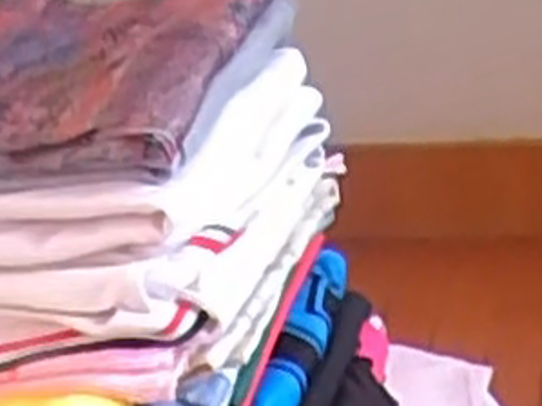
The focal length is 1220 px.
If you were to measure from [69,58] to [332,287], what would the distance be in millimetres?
241

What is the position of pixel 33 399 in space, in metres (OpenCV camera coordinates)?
(-0.116, 0.097, 0.631)

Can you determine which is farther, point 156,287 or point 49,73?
point 49,73

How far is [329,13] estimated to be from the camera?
106.0 centimetres

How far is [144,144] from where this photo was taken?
1.996 feet

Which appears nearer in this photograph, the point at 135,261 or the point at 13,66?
the point at 135,261

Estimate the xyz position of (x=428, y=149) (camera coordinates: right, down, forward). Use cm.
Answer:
(30.1, -10.3, 232.3)

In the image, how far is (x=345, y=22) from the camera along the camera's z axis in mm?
1093

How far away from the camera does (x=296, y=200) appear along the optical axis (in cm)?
79.7

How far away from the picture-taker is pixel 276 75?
782 mm

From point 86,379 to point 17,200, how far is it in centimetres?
9.5

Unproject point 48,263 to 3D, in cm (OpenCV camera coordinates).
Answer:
(-10.8, 3.0, 62.5)

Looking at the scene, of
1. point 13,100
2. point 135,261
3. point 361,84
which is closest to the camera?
point 135,261

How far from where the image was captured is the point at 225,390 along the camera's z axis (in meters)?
0.650

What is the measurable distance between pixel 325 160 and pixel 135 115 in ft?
0.878

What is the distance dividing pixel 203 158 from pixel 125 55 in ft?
0.231

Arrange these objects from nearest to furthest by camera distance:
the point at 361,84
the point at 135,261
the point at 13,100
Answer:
the point at 135,261
the point at 13,100
the point at 361,84

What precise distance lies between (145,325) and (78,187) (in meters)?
0.075

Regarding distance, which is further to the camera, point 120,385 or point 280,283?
point 280,283

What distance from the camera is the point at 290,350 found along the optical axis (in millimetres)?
726

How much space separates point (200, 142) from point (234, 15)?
0.100m

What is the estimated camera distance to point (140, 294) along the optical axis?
60.9cm

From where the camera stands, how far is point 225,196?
0.670 metres
